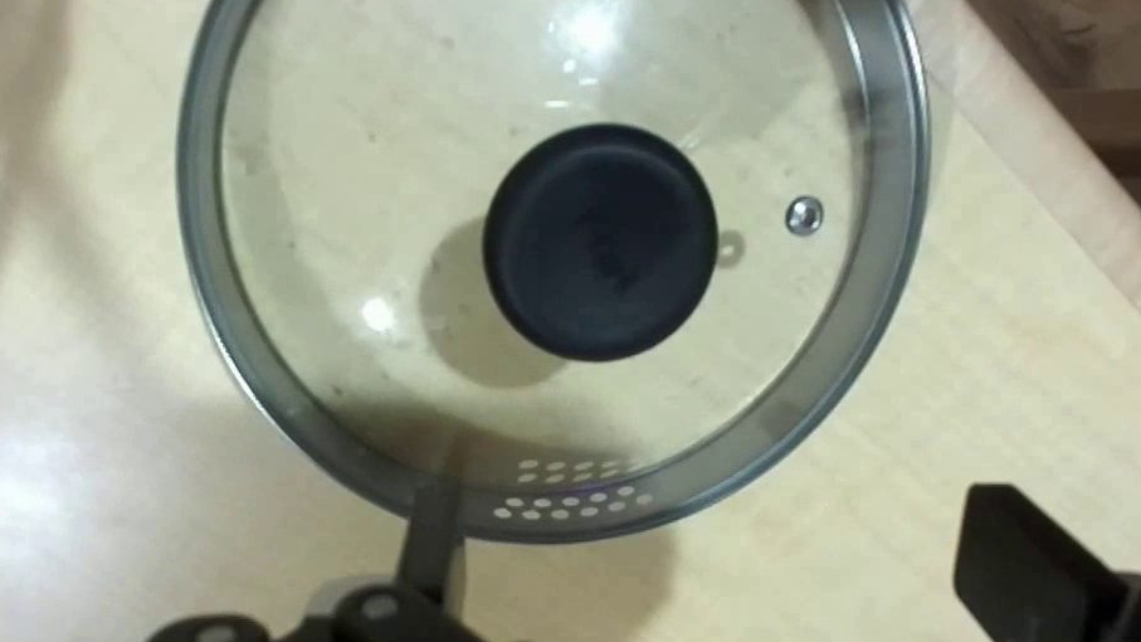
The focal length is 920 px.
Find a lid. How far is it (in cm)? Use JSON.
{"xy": [600, 243], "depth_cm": 20.5}
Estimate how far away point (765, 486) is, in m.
0.338
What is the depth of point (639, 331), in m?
0.213
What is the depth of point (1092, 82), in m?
1.165
